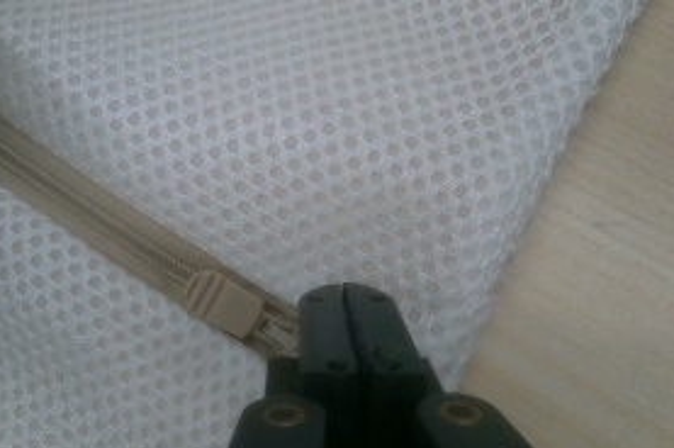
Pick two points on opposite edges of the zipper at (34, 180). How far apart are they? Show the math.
True span ≈ 1.3 cm
Edges: (23, 199), (52, 154)
Span in the image = √((52 - 23)² + (199 - 154)²) = 54 px
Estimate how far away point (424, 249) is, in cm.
9.5
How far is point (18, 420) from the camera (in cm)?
10.6
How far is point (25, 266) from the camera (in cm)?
11.3
